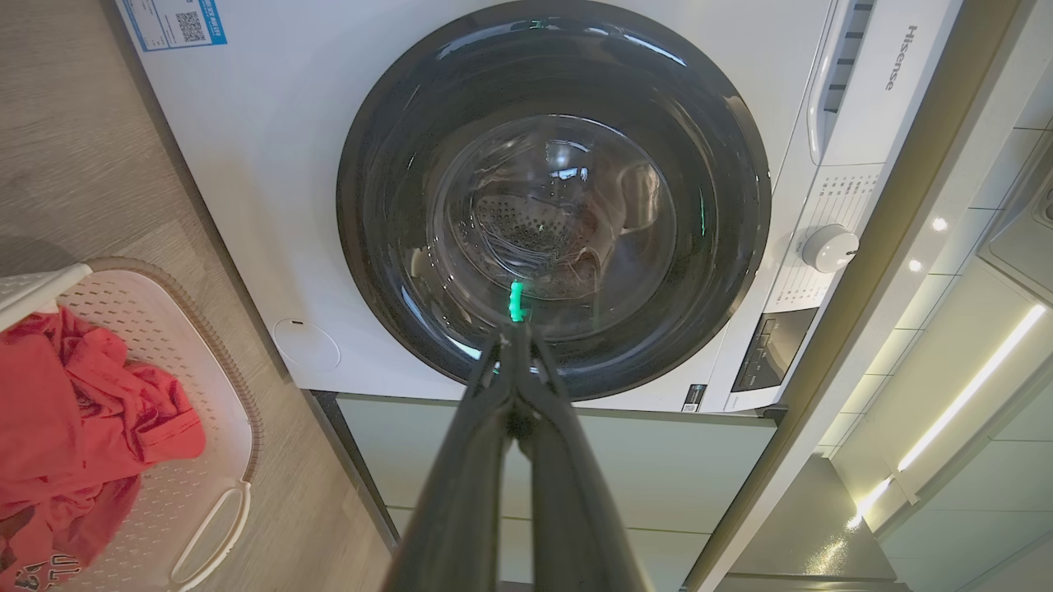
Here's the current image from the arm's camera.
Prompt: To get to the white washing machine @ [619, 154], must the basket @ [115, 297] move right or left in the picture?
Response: right

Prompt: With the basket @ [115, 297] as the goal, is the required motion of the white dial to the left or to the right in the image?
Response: left

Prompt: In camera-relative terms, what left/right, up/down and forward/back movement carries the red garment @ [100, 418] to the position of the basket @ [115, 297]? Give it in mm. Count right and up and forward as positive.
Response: 21, 113, -2

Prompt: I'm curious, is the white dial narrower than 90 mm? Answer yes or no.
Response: Yes.

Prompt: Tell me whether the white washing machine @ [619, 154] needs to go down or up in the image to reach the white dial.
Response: down

